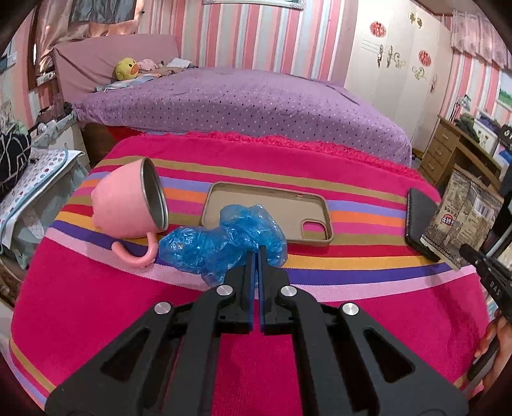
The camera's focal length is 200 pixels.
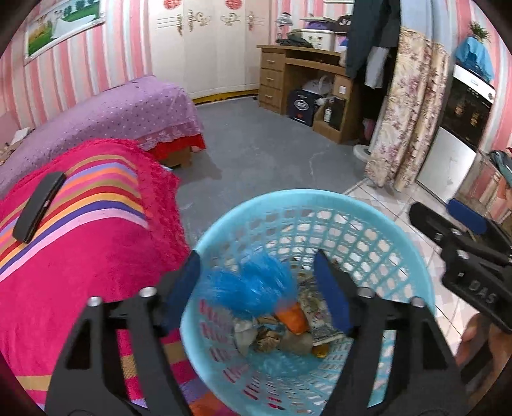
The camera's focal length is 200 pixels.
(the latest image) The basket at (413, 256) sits 6.5 inches from the camera.
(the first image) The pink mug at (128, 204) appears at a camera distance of 5.8 inches.
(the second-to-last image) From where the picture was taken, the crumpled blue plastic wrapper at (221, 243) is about 4.9 inches away.
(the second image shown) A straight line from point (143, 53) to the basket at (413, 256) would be 121.2 inches long.
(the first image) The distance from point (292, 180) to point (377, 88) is 93.3 inches.
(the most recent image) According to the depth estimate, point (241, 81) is 89.4 inches from the camera.
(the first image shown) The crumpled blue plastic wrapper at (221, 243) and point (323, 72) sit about 115.0 inches from each other.
